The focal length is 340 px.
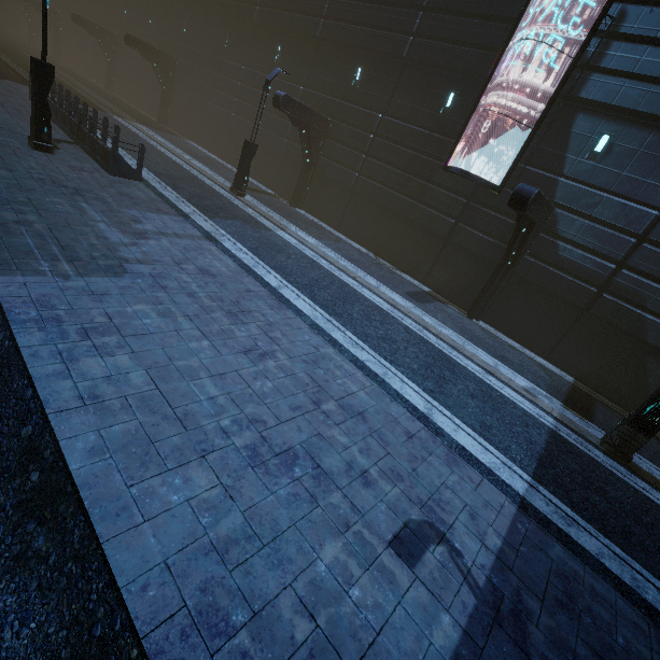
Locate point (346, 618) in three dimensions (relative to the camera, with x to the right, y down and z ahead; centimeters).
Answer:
(15, 272, 323)

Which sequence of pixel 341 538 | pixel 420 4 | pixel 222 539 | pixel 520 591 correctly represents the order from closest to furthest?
pixel 222 539
pixel 341 538
pixel 520 591
pixel 420 4

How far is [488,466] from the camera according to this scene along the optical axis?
20.0ft

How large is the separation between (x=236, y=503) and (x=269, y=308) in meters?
4.92

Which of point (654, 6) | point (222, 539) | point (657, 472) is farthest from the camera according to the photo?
point (654, 6)

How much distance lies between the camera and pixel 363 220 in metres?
18.2

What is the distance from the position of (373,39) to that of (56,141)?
571 inches

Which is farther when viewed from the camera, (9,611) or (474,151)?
(474,151)

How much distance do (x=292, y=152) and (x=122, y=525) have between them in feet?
70.2

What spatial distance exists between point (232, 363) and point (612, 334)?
13.3 m

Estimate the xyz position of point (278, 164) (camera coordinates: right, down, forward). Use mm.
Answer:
(-3244, -10420, 21753)

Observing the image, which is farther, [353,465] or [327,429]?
[327,429]

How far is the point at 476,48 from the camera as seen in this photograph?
1396cm

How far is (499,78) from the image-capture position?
13380 millimetres

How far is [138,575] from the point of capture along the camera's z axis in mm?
2907

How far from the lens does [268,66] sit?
21.4 meters

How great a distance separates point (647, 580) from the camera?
5.20m

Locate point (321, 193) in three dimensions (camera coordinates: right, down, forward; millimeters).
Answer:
(-487, -7829, 19795)

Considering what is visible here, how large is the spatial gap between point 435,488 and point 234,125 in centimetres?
2610

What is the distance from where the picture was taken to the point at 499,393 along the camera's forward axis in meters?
9.01

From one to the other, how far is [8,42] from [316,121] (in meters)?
43.3

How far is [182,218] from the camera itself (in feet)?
36.3

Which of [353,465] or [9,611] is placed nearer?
[9,611]
